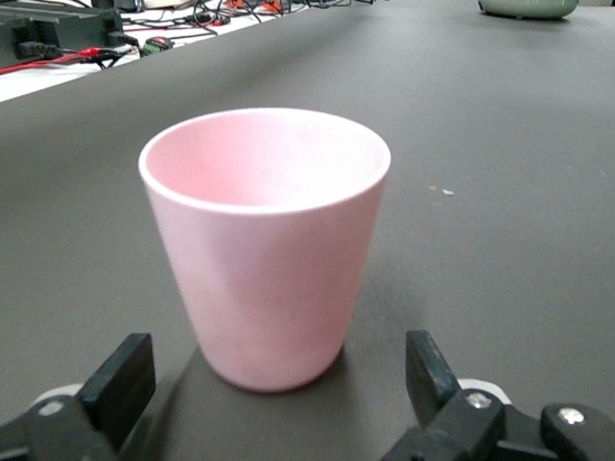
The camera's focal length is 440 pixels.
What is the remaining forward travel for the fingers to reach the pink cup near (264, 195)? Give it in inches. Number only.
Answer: 0.5
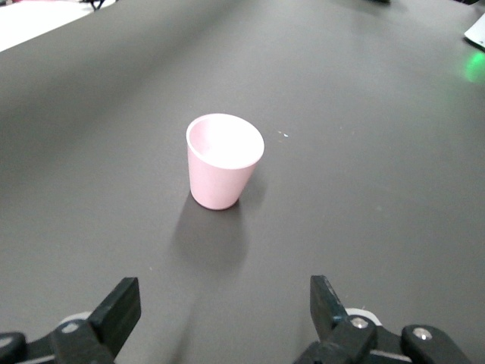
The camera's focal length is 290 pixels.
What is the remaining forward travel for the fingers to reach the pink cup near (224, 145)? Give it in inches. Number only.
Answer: 6.6
